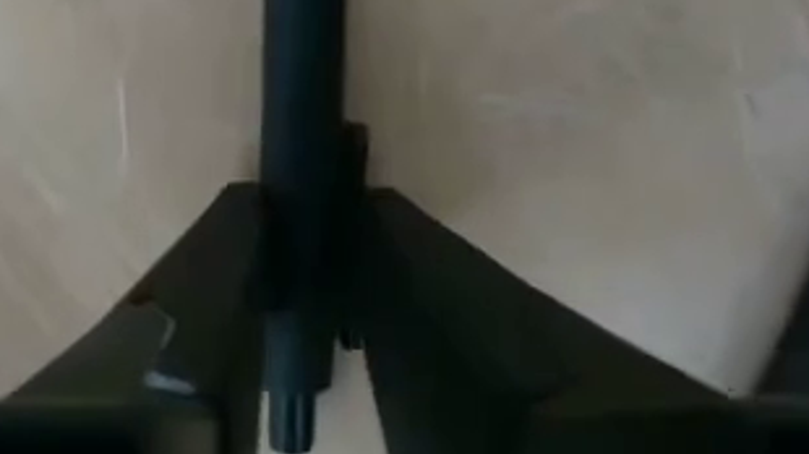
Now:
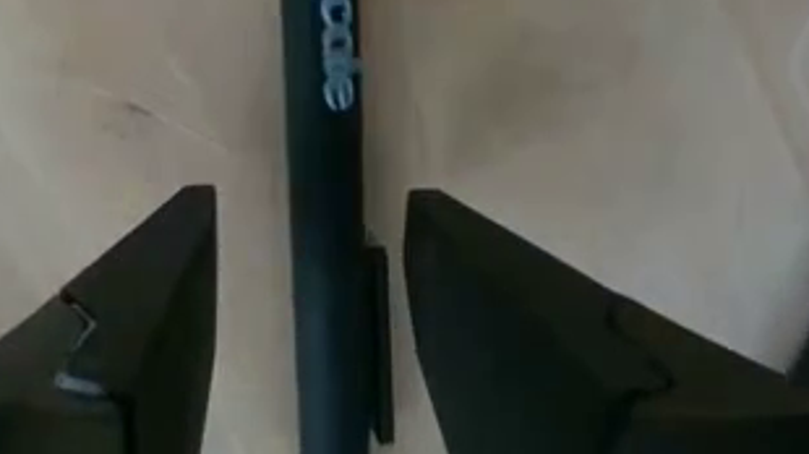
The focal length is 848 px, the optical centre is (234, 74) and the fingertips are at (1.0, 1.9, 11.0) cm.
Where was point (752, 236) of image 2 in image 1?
[764, 109]
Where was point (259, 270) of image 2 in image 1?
[224, 142]
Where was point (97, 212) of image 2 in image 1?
[50, 89]
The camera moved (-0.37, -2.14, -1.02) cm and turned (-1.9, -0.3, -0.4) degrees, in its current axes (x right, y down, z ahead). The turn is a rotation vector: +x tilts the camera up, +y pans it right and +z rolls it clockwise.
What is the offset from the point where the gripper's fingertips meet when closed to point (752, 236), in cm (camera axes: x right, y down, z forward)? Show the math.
In image 1: (764, 109)
Lens distortion: small
Without the rotation = (764, 109) rotated by (1.9, 0.3, 0.4) degrees = (770, 85)
Disparity in y = 85 - 236 = -151 px
Pixels from centre = 85 - 74 = 11 px
Depth = (focal length · move down - pixels from centre · move ahead) / disparity = (848 · (-2.14) - 11 · (-1.02)) / (-151) = (-1814.72 - (-11.22)) / (-151) = -1803.5 / (-151) = 11.9 cm
Right of the camera = (x - centre x) · depth / focal length = (752 - 234) · 11.9 / 848 = 7.3 cm
Down from the camera = (y - centre y) · depth / focal length = (236 - 74) · 11.9 / 848 = 2.3 cm
Offset = (right, down, depth) - fingertips = (7.3, 2.3, 11.9) - (1.0, 1.9, 11.0) = (6.3, 0.4, 0.9) cm
Would the fingertips close on that exact spot? no
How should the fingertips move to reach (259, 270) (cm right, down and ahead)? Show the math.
In image 1: (224, 142)
Lens distortion: small
Without the rotation = (224, 142) rotated by (1.9, 0.3, 0.4) degrees = (228, 114)
Disparity in y = 114 - 270 = -156 px
Pixels from centre = 114 - 74 = 40 px
Depth = (focal length · move down - pixels from centre · move ahead) / disparity = (848 · (-2.14) - 40 · (-1.02)) / (-156) = (-1814.72 - (-40.8)) / (-156) = -1773.92 / (-156) = 11.4 cm
Right of the camera = (x - centre x) · depth / focal length = (259 - 234) · 11.4 / 848 = 0.3 cm
Down from the camera = (y - centre y) · depth / focal length = (270 - 74) · 11.4 / 848 = 2.6 cm
Offset = (right, down, depth) - fingertips = (0.3, 2.6, 11.4) - (1.0, 1.9, 11.0) = (-0.7, 0.7, 0.4) cm
Would the fingertips close on that exact spot? yes
